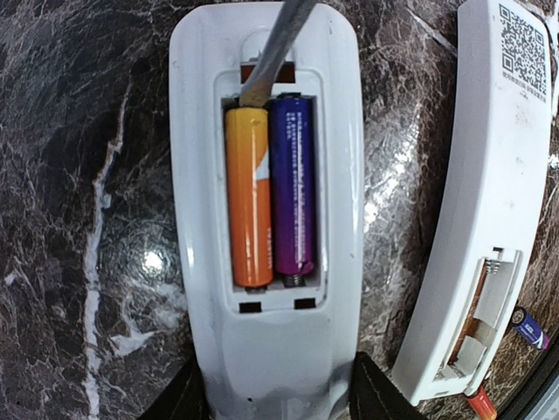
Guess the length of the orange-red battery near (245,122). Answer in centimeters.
4.2 cm.

